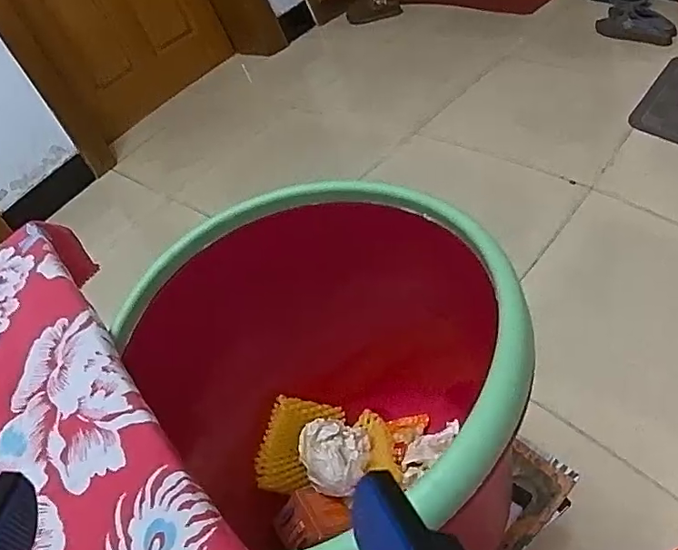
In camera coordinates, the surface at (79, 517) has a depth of 205 millimeters.
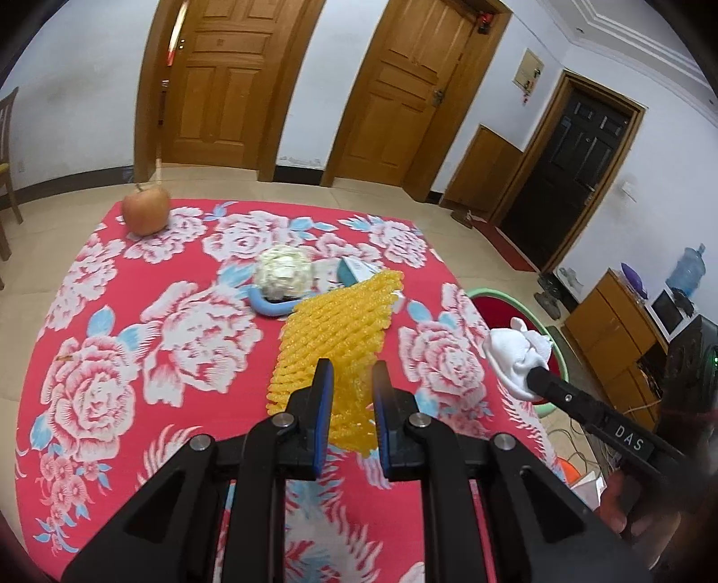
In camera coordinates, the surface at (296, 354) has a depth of 134 millimeters.
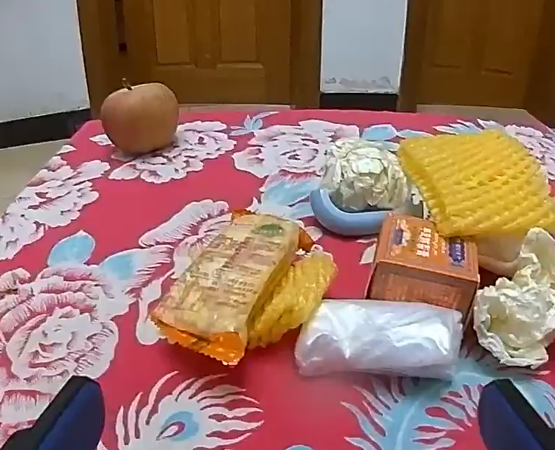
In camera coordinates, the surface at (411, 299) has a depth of 196 millimeters.
